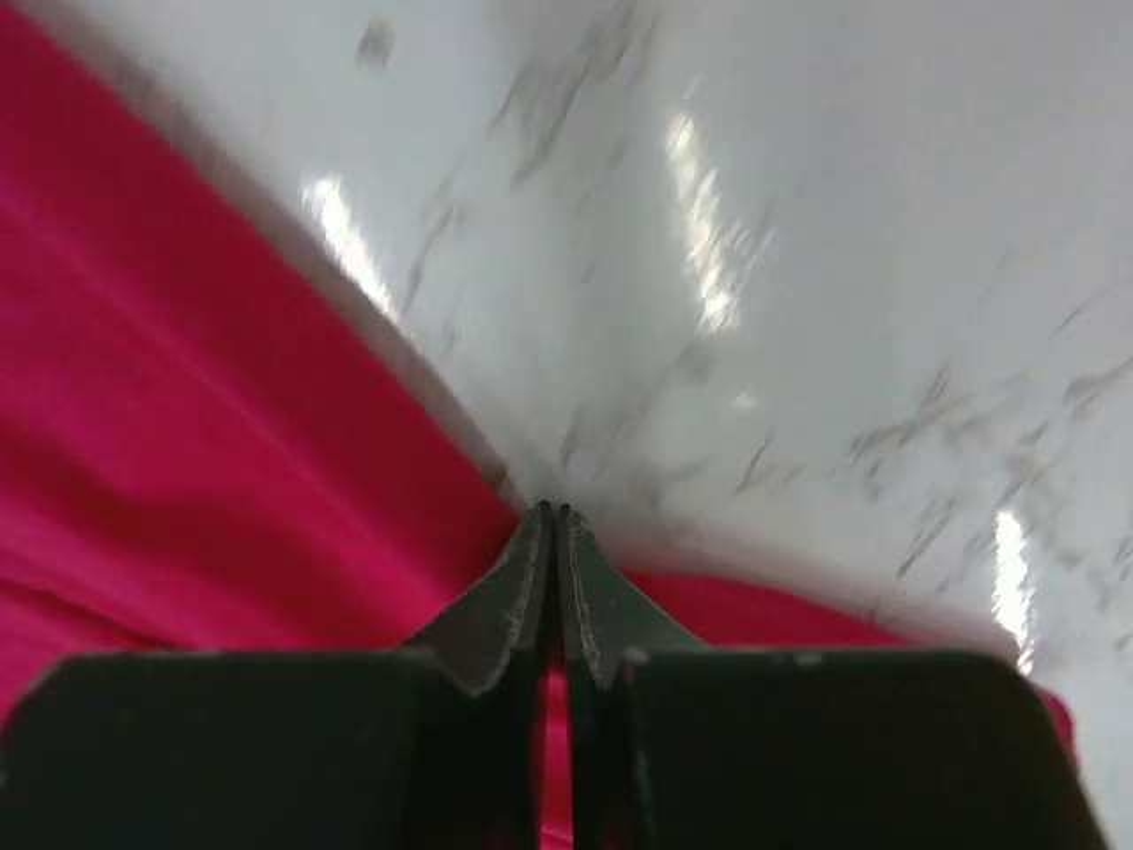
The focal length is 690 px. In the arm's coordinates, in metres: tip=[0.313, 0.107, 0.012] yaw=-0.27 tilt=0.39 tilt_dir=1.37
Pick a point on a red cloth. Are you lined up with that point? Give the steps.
Red cloth: at (225, 482)
Spot straight below the gripper: (554, 515)
Error right in the image ≈ -0.067 m
Error up in the image ≈ 0.011 m
Image right, in the arm's axes = (cos(yaw), sin(yaw)) = (cos(-0.27), sin(-0.27)) = (0.964, -0.267)
Image up, in the arm's axes = (-sin(yaw), cos(yaw)) = (0.267, 0.964)
Move = error right * image right + error up * image up = -0.067 * (0.964, -0.267) + 0.011 * (0.267, 0.964) = (-0.062, 0.028) m
New position = tip + move = (0.313, 0.107) + (-0.062, 0.028) = (0.251, 0.135) m
Length of the move = sqrt((-0.062)^2 + 0.028^2) = 0.068 m
Lined up (within 0.02 m)? 0.068 >= 0.02, so no
